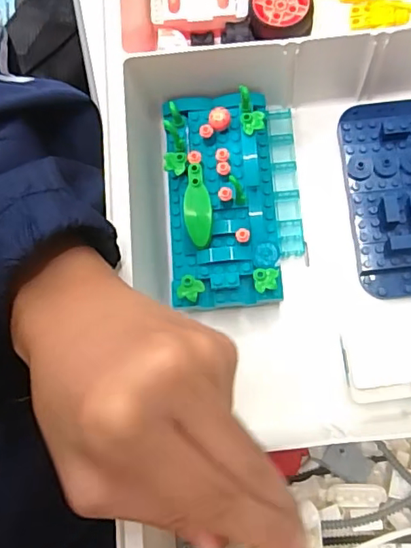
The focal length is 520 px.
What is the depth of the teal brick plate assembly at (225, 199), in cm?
31.3
